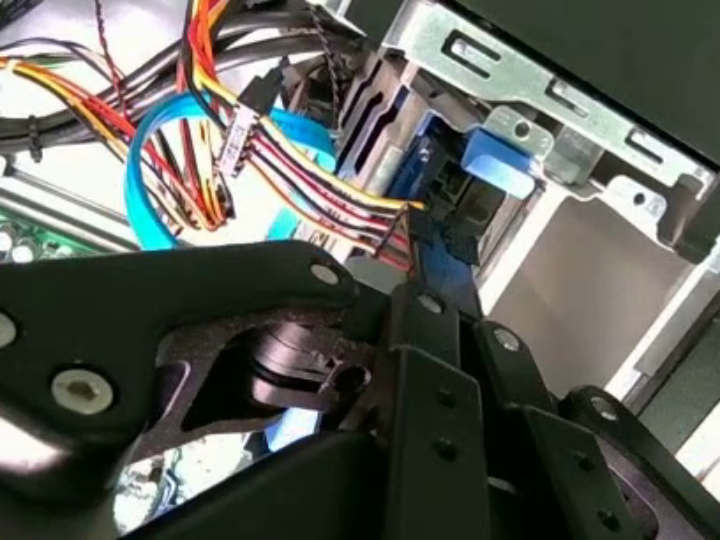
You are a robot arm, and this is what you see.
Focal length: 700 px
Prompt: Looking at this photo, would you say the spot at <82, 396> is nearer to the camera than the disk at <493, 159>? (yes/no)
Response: Yes

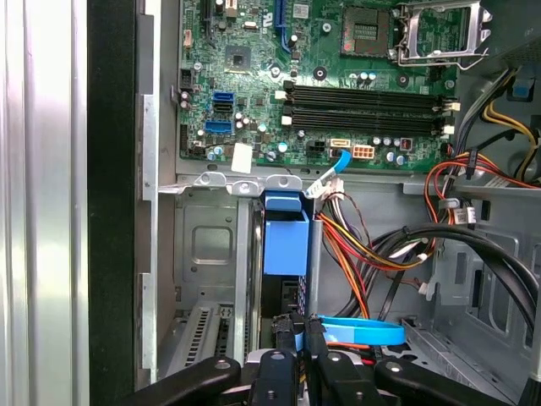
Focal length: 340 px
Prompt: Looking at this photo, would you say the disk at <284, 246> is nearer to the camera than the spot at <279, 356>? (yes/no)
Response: No

